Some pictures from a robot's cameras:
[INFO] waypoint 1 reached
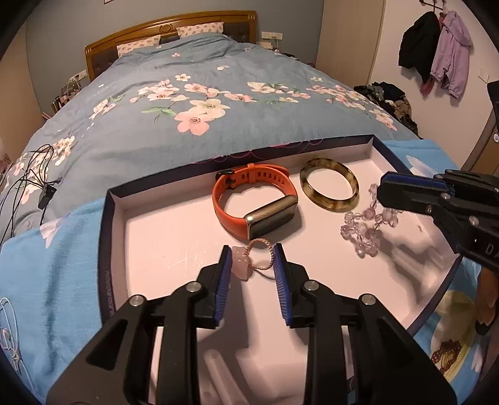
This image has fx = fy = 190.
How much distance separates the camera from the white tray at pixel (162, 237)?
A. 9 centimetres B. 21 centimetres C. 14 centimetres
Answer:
C
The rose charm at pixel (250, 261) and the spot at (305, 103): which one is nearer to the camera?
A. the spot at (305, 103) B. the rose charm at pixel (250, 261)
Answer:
B
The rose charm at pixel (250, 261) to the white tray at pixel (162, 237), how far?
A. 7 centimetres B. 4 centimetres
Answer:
A
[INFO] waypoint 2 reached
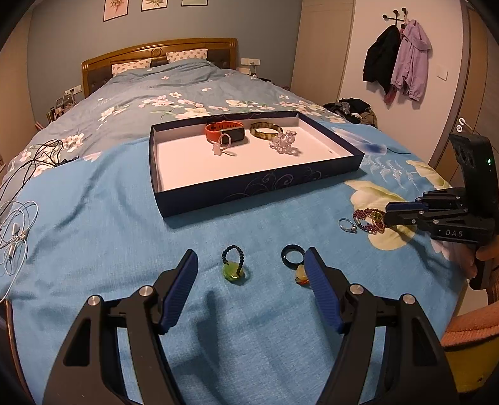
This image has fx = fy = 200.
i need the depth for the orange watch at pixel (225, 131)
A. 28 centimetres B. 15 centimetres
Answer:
A
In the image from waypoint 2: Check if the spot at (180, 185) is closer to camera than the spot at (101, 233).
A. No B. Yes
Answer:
A
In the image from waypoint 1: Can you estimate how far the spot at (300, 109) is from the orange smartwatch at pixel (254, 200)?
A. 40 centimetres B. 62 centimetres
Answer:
A
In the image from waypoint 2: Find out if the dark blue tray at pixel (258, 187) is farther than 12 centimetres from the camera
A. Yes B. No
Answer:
A
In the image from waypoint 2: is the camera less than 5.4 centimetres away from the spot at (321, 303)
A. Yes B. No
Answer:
B
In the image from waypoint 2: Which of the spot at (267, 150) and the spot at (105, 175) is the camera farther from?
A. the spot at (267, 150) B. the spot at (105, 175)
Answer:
A
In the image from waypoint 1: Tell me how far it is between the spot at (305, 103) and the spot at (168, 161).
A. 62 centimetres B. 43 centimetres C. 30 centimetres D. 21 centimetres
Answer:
B
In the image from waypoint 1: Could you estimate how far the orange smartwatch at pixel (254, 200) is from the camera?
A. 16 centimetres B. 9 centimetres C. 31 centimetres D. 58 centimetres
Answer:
A
